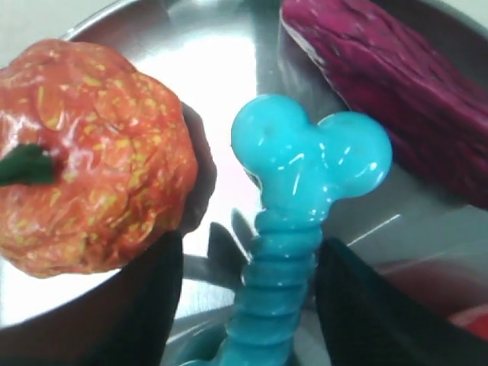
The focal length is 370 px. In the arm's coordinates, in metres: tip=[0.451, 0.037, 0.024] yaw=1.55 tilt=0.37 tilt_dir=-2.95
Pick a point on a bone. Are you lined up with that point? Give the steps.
Bone: at (287, 258)
Where the gripper would land: (249, 266)
Gap right in the picture ≈ 0.013 m
Gap up in the picture ≈ 0.003 m
Picture right, in the arm's axes = (cos(yaw), sin(yaw)) = (cos(1.55), sin(1.55)) = (0.021, 1.000)
Picture up, in the arm's axes = (-sin(yaw), cos(yaw)) = (-1.000, 0.021)
Move = gap right × picture right + gap up × picture up = 0.013 × (0.021, 1.000) + 0.003 × (-1.000, 0.021) = (-0.003, 0.013) m
Goal = tip + move = (0.451, 0.037) + (-0.003, 0.013) = (0.448, 0.050) m
Distance to move = √((-0.003)² + 0.013²) = 0.013 m
Lined up (within 0.02 m)? 0.013 < 0.02, so yes
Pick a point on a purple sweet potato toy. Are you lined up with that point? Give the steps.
Purple sweet potato toy: at (396, 99)
Where the gripper would land: (249, 266)
Gap right in the picture ≈ 0.049 m
Gap up in the picture ≈ 0.058 m
Picture right, in the arm's axes = (cos(yaw), sin(yaw)) = (cos(1.55), sin(1.55)) = (0.021, 1.000)
Picture up, in the arm's axes = (-sin(yaw), cos(yaw)) = (-1.000, 0.021)
Move = gap right × picture right + gap up × picture up = 0.049 × (0.021, 1.000) + 0.058 × (-1.000, 0.021) = (-0.057, 0.050) m
Goal = tip + move = (0.451, 0.037) + (-0.057, 0.050) = (0.394, 0.087) m
Distance to move = √((-0.057)² + 0.050²) = 0.076 m
Lined up (within 0.02 m)? 0.076 ≥ 0.02, so no
